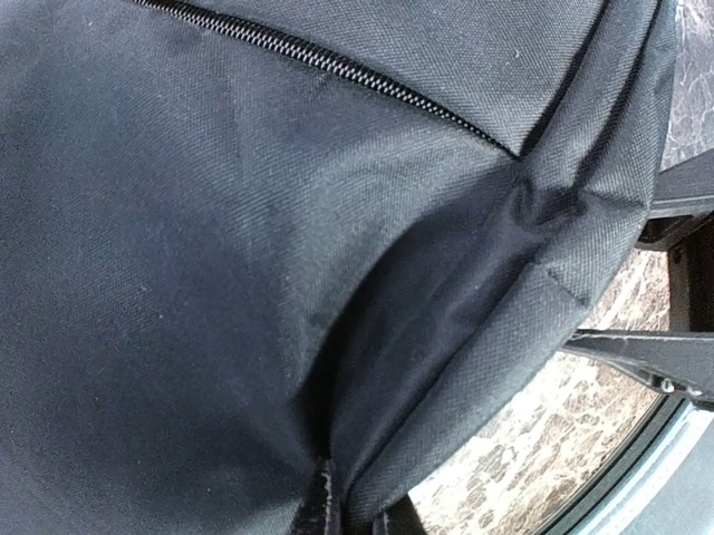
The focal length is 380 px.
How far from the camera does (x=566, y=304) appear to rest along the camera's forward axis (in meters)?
0.06

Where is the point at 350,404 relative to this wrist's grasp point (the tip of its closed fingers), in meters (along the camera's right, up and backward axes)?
(-0.002, 0.021, 0.003)

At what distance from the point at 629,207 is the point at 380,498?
76 mm

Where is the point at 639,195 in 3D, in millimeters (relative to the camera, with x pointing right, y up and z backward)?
(59, 15, -60)

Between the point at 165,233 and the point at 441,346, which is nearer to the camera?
the point at 441,346

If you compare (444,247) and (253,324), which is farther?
(253,324)

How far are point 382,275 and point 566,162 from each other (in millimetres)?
52

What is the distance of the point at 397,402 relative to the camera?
0.07 meters

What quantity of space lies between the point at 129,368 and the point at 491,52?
127 mm

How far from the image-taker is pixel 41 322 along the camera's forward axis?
0.09 m

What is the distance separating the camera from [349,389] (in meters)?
0.09

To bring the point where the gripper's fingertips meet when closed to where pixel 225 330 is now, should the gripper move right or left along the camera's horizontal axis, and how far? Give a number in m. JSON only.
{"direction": "left", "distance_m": 0.037}

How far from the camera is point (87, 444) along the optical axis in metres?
0.10

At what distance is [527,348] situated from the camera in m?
0.06

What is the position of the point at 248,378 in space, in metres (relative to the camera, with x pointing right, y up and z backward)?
(-0.029, -0.032, -0.107)

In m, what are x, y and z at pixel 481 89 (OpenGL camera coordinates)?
(0.029, 0.039, -0.074)

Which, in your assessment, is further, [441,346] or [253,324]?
[253,324]

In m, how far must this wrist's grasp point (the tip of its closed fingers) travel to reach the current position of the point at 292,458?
0.03

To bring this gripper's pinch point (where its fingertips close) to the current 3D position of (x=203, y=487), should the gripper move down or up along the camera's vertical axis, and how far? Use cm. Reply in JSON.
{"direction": "down", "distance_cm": 1.9}

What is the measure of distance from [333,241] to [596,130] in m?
0.07

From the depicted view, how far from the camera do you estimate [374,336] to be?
0.09 metres

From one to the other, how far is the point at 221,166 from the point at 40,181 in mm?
61

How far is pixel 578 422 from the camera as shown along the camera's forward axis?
225 mm

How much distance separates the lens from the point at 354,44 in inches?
2.96
